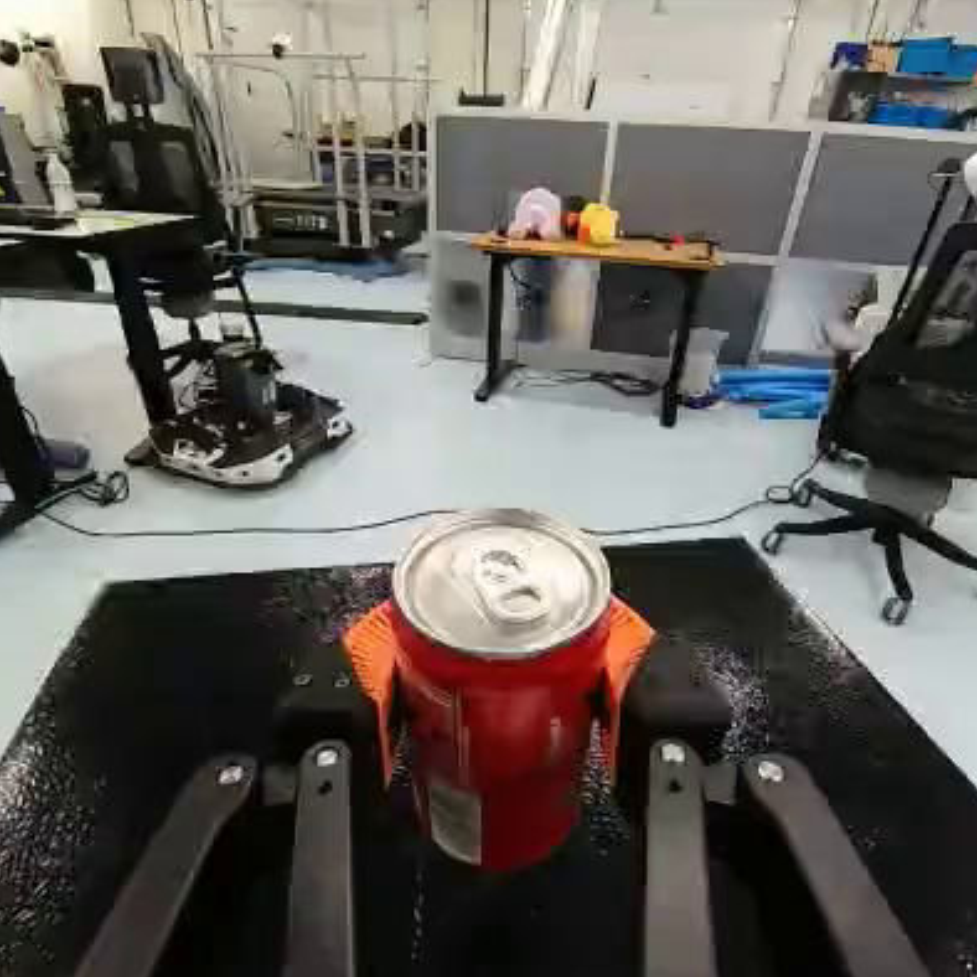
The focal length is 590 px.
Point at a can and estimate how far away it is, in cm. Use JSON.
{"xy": [502, 588], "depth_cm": 15.1}
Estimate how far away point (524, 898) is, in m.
0.24
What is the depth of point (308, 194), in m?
4.79
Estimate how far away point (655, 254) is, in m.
2.36
